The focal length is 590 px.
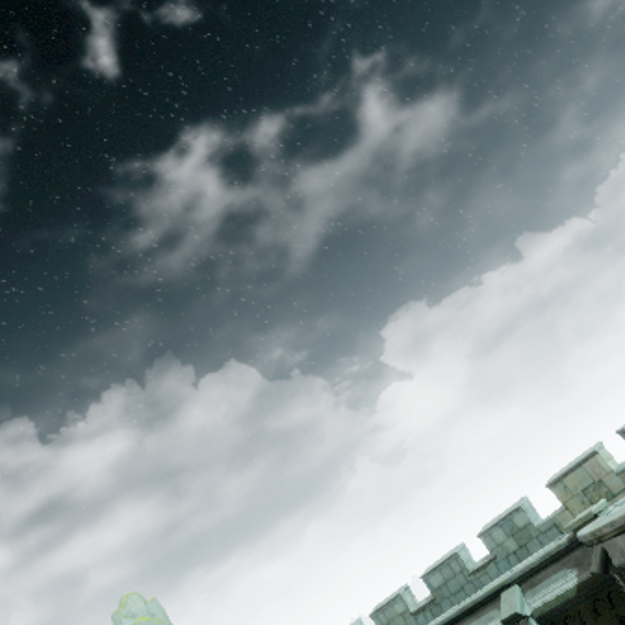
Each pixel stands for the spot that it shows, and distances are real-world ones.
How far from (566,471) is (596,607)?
4.49 metres

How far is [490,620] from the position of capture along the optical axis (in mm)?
18853

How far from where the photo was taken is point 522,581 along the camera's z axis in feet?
58.6

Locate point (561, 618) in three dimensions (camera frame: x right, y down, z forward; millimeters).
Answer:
(6607, 7880, 17321)

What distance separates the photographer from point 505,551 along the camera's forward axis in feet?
73.4

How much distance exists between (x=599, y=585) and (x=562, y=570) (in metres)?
0.98

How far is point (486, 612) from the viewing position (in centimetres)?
1892

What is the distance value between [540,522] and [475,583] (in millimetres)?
3708

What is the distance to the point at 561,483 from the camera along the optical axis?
2058 centimetres

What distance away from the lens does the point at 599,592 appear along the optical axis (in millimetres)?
16447

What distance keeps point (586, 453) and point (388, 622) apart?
12.1m

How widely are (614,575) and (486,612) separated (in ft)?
17.8

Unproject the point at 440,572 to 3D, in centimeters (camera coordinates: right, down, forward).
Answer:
(488, 957, 2455)

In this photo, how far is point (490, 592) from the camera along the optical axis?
60.9 feet

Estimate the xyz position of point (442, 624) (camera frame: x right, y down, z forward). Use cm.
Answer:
(398, 927, 1999)

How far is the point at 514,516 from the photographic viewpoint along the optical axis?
72.0 feet

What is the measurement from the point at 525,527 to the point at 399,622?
7.89 m

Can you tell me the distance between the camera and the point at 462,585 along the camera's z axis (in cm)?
2389
